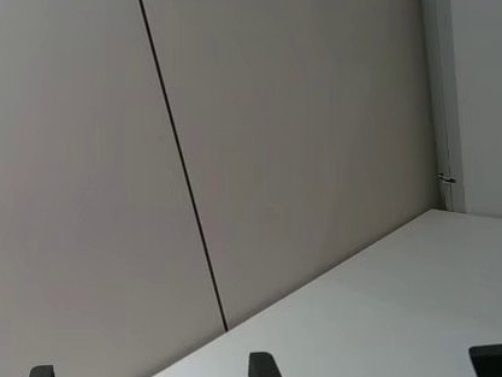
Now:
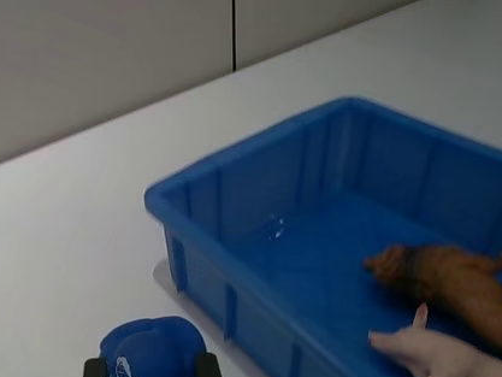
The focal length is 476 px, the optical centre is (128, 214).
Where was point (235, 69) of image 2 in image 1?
[227, 328]
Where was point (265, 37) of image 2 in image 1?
[250, 296]
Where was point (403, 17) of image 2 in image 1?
[380, 253]
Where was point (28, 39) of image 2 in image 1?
[30, 350]
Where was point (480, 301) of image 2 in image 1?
out of view
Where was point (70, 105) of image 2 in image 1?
out of view
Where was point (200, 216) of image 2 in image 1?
out of view
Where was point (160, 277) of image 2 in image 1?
out of view
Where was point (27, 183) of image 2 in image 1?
out of view
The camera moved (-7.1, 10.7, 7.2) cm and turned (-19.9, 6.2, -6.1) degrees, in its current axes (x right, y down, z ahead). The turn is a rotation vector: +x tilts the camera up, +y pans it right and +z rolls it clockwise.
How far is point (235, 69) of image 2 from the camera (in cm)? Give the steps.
Same point in image 1: (227, 328)
Lens distortion: small
With the camera's turn undone = (227, 328) rotated by (19.9, -6.2, 6.1) degrees = (169, 167)
Shift in y = 167 - 69 = 98 px
Pixels from centre = 167 - 214 = -47 px
Depth = (focal length * move down - pixels from centre * move ahead) / shift = (476 * 10.7 - (-47) * 7.2) / 98 = (5093.2 - (-338.4)) / 98 = 5431.6 / 98 = 55.4 cm
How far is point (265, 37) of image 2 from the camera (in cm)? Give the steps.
Same point in image 1: (250, 296)
Lens distortion: small
With the camera's turn undone = (250, 296) rotated by (19.9, -6.2, 6.1) degrees = (195, 139)
Shift in y = 139 - 37 = 102 px
Pixels from centre = 139 - 214 = -75 px
Depth = (focal length * move down - pixels from centre * move ahead) / shift = (476 * 10.7 - (-75) * 7.2) / 102 = (5093.2 - (-540)) / 102 = 5633.2 / 102 = 55.2 cm
